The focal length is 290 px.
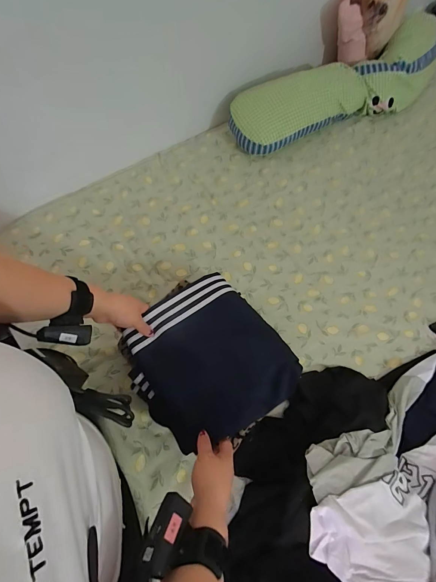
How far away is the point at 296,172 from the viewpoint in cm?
83.2

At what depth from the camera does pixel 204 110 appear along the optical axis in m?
0.854

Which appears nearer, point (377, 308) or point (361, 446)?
point (361, 446)

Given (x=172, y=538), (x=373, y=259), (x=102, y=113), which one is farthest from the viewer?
(x=373, y=259)

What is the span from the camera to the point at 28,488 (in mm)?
189

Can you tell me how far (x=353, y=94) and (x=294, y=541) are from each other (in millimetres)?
1114

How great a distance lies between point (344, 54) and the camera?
34.84 inches

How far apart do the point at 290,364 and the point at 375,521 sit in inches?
11.08

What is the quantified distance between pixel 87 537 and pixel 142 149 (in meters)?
0.903

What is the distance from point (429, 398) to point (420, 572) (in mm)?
288

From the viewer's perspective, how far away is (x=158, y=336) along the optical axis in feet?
1.846

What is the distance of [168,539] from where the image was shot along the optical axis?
31.4cm

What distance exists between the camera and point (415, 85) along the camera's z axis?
0.850 metres

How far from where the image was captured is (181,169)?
0.881m

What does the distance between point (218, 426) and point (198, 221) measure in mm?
521

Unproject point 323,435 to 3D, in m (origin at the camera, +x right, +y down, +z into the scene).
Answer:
(0.202, 0.274, 0.547)

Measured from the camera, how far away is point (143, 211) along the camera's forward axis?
80.5 cm

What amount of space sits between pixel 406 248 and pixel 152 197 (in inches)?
28.27

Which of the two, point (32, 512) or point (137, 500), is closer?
point (32, 512)

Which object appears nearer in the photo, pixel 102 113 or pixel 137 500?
pixel 137 500

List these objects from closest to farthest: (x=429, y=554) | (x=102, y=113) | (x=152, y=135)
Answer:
(x=429, y=554) → (x=102, y=113) → (x=152, y=135)

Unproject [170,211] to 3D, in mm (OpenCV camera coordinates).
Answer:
(-133, -226, 806)

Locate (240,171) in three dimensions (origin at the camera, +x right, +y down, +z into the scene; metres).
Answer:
(0.070, -0.361, 0.851)
